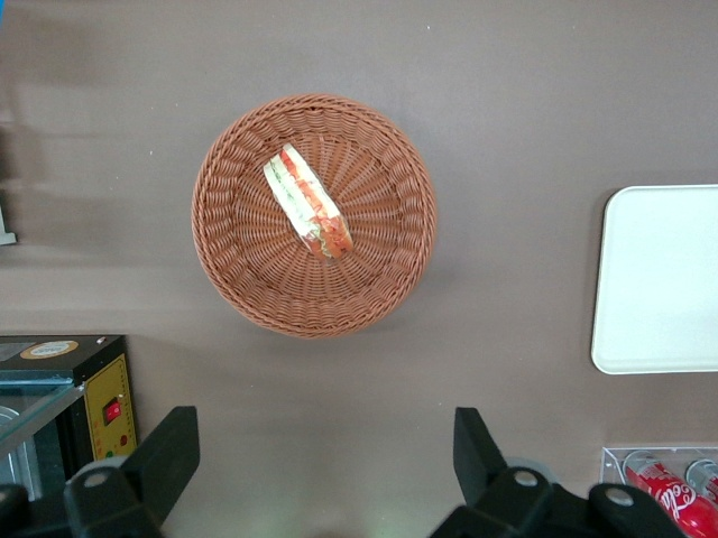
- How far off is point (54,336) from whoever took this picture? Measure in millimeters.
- Depth: 591 mm.
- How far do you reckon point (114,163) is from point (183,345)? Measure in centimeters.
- Around 26.0 cm, point to point.
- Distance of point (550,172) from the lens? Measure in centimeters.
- Its depth is about 56.8 cm.
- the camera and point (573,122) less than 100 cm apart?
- yes
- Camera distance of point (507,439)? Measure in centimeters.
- Approximately 65.0 cm.
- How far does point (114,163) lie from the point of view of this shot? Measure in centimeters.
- It's 55.9 cm away.
